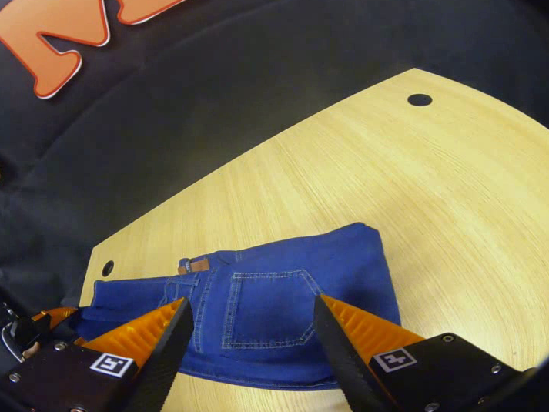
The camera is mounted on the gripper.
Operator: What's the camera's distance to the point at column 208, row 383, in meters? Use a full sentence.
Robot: Along the camera's viewing axis, the point at column 208, row 383 is 0.243 m out.
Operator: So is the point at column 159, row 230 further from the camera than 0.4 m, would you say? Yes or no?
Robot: yes
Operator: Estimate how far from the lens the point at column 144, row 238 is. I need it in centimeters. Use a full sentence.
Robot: The point at column 144, row 238 appears at a camera distance of 52.1 cm.
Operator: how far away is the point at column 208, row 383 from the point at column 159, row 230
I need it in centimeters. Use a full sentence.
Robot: The straight-line distance between the point at column 159, row 230 and the point at column 208, row 383 is 38.7 cm.
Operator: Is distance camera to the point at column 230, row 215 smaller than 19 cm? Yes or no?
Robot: no
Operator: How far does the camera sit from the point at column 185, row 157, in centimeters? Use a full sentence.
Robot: The point at column 185, row 157 sits 48.7 cm from the camera.
